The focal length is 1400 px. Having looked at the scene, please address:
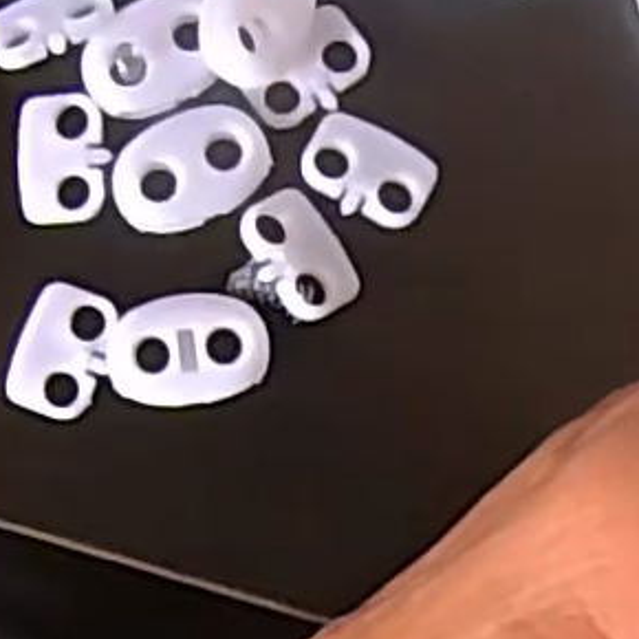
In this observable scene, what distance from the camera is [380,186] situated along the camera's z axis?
0.659ft

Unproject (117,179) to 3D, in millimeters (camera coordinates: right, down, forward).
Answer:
(-29, -20, 197)

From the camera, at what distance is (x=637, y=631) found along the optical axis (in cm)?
12.5

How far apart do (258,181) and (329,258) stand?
1.5cm

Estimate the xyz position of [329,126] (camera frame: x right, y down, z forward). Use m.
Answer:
(0.001, -0.028, 0.202)

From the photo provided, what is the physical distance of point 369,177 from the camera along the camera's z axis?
20.1cm

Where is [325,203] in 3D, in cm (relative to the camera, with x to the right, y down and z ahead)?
(0.1, -1.7, 20.1)

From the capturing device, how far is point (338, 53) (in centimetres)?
20.3

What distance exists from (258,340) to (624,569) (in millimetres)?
79

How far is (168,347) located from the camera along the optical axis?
7.65 inches

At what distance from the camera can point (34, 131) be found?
0.198 metres

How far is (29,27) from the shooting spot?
196mm

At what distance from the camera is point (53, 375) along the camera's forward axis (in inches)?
7.70

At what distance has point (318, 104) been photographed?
0.665 feet
